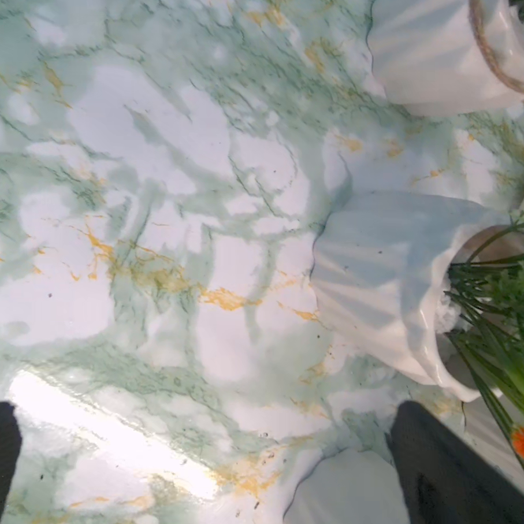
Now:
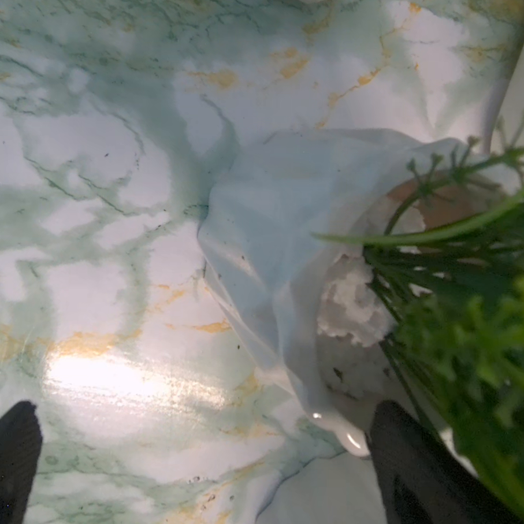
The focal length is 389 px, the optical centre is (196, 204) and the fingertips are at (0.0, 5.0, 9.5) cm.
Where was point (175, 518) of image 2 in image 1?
[243, 464]
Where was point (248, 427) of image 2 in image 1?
[309, 404]
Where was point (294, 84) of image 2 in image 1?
[393, 162]
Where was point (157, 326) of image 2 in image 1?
[272, 301]
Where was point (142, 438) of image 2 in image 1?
[239, 387]
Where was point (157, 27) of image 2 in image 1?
[324, 101]
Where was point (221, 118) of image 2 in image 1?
[346, 170]
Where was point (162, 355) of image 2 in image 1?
[269, 325]
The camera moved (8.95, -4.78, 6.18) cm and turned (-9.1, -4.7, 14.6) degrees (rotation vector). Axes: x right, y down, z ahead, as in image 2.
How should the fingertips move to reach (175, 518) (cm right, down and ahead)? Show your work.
In image 1: (243, 464)
Lens distortion: small
With the camera's turn undone = (243, 464) rotated by (9.1, 4.7, -14.6) degrees = (323, 365)
Parallax in y = 365 - 518 = -153 px
Pixels from centre = 365 - 204 = 161 px
Depth = (focal length · move down - pixels from centre · move ahead) / parallax = (389 · (-4.78) - 161 · 6.18) / (-153) = (-1859.42 - 994.98) / (-153) = -2854.4 / (-153) = 18.7 cm
Right of the camera ≈ -1.0 cm
Down from the camera ≈ 14.2 cm
Offset = (right, down, depth) - fingertips = (-1.0, 14.2, 18.7) - (0.0, 5.0, 9.5) = (-1.0, 9.2, 9.2) cm
Is that point where the fingertips would close? no
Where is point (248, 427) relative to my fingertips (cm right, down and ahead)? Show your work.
In image 1: (309, 404)
Lens distortion: small
With the camera's turn undone = (309, 404) rotated by (9.1, 4.7, -14.6) degrees = (375, 300)
Parallax in x = 375 - 248 = 127 px
Pixels from centre = 375 - 196 = 179 px
Depth = (focal length · move right - pixels from centre · move ahead) / parallax = (389 · 8.95 - 179 · 6.18) / 127 = (3481.55 - 1106.22) / 127 = 2375.33 / 127 = 18.7 cm
Right of the camera ≈ 2.5 cm
Down from the camera ≈ 10.1 cm
Offset = (right, down, depth) - fingertips = (2.5, 10.1, 18.7) - (0.0, 5.0, 9.5) = (2.5, 5.1, 9.2) cm
Is that point where the fingertips would close? no
